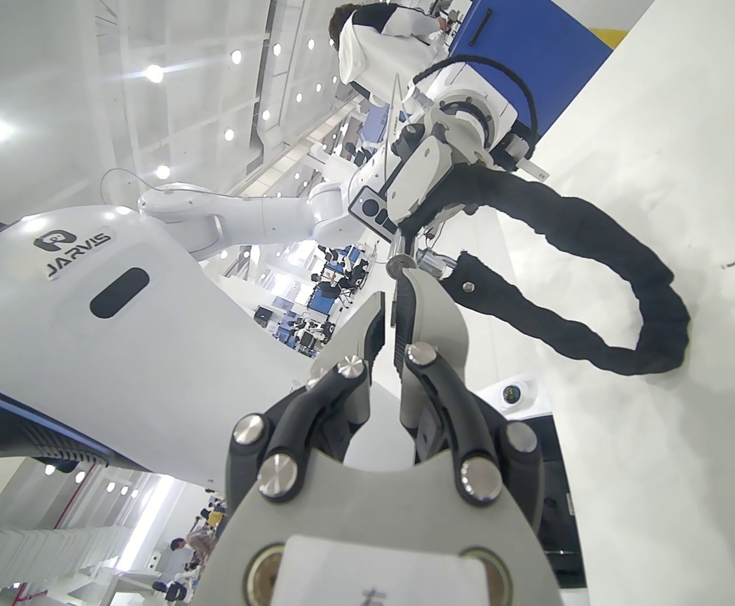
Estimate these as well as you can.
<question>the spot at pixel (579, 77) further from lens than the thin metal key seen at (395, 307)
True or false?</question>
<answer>true</answer>
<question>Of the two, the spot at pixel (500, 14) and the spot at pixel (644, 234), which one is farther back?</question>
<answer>spot at pixel (500, 14)</answer>
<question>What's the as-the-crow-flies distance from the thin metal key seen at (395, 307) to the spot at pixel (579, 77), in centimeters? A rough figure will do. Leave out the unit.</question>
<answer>170</answer>
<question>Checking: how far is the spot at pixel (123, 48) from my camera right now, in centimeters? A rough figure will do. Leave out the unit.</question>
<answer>234</answer>
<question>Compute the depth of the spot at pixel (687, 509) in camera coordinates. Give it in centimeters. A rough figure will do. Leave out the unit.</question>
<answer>18</answer>
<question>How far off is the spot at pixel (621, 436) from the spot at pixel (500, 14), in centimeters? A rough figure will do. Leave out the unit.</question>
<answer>163</answer>
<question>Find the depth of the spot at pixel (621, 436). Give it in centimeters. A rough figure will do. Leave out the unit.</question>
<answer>23</answer>
